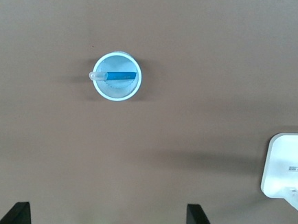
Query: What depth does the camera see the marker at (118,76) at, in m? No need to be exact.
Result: Seen from the camera, the marker at (118,76) lies at a depth of 0.54m.
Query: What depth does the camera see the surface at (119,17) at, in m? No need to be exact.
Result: Seen from the camera, the surface at (119,17) lies at a depth of 0.55m.
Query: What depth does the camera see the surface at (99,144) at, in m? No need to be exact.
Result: Seen from the camera, the surface at (99,144) lies at a depth of 0.62m.
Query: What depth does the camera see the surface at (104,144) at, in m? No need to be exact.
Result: Seen from the camera, the surface at (104,144) lies at a depth of 0.63m.
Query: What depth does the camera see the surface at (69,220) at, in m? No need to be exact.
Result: Seen from the camera, the surface at (69,220) lies at a depth of 0.68m.
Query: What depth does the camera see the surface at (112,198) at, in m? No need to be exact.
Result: Seen from the camera, the surface at (112,198) lies at a depth of 0.67m.
